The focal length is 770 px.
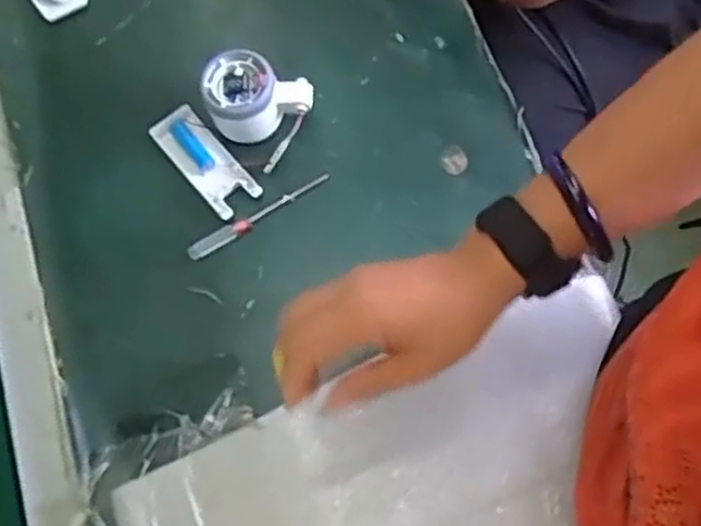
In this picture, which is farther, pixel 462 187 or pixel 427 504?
pixel 462 187

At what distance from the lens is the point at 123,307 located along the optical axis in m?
0.602

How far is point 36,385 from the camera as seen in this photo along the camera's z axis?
58.3cm

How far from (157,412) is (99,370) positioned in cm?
5.7

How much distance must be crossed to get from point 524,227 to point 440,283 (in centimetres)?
5.6

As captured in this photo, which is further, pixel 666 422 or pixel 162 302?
pixel 162 302

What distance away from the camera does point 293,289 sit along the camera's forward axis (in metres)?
0.602

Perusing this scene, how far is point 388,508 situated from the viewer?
0.525 m

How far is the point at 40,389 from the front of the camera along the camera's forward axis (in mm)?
582

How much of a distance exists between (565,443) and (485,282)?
0.615 ft

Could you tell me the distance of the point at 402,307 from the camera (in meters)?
0.413

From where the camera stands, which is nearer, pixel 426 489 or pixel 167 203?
pixel 426 489

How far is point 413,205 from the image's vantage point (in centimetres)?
61.8

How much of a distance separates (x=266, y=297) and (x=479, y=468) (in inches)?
8.06

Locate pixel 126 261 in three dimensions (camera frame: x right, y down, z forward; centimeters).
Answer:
(-17.6, -0.1, 61.2)

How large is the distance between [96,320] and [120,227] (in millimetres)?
76

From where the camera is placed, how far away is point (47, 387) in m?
0.583

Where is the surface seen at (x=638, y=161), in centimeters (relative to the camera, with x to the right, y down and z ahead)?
(14.3, -5.1, 37.9)

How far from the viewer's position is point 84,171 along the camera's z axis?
63.7 cm

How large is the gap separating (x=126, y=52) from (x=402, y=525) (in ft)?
1.488

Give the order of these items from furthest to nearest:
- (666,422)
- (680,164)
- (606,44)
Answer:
1. (606,44)
2. (680,164)
3. (666,422)

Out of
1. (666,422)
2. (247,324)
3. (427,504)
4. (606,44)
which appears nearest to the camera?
(666,422)

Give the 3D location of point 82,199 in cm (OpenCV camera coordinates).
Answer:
(-21.6, -5.1, 62.8)
